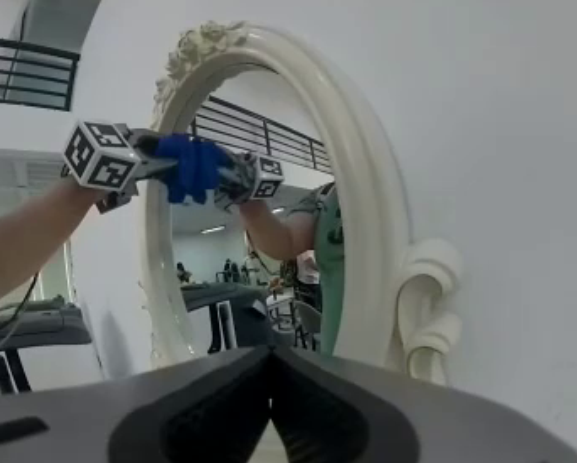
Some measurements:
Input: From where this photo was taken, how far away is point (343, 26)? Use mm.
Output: 241 mm, roughly.
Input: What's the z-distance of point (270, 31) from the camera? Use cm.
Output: 26.9 cm or so.
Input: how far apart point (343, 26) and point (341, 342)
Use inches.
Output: They're about 13.3 in apart.
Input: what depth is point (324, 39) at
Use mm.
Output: 256 mm from the camera.
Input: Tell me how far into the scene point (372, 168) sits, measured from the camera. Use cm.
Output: I'd say 21.0 cm.
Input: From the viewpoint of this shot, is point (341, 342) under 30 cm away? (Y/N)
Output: Y.
